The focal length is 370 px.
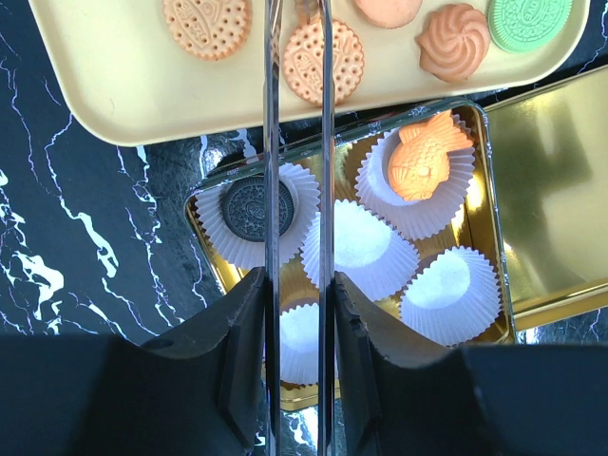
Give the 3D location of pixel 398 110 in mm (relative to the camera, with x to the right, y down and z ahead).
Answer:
(57, -74, 227)

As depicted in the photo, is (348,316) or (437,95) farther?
(437,95)

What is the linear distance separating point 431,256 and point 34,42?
27.7 cm

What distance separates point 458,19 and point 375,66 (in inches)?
2.00

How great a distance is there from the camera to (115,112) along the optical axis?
23.1 centimetres

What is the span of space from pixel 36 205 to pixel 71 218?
24mm

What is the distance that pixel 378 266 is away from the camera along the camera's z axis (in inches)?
10.19

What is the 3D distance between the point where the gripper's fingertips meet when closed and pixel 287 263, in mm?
93

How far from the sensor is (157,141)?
8.98 inches

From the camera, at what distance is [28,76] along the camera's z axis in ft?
0.74

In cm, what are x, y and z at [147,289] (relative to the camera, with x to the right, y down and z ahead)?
(-12.0, 4.4, 28.2)

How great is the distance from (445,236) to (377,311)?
6.47 inches

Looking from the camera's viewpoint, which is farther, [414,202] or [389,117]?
[414,202]

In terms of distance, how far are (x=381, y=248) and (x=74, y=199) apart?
0.710 feet

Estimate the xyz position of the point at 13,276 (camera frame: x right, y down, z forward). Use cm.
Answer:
(-21.9, 3.4, 27.5)

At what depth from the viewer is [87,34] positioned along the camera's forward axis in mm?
215

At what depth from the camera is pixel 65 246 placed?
0.877ft

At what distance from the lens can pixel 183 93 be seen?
229 mm

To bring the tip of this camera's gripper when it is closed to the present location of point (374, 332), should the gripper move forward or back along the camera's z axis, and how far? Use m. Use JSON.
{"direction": "back", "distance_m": 0.065}

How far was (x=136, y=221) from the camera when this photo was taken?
0.26 metres

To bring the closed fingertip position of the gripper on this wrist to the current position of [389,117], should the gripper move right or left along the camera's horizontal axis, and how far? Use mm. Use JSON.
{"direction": "right", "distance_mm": 47}

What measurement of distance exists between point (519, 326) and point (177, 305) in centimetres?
26.8

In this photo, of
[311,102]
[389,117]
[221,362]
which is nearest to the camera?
[221,362]

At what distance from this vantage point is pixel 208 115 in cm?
23.3

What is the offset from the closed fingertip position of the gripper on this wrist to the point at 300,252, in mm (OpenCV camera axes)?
(-1, -6, 89)

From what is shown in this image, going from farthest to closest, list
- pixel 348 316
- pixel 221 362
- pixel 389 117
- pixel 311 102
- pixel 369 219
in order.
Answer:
1. pixel 369 219
2. pixel 311 102
3. pixel 389 117
4. pixel 348 316
5. pixel 221 362
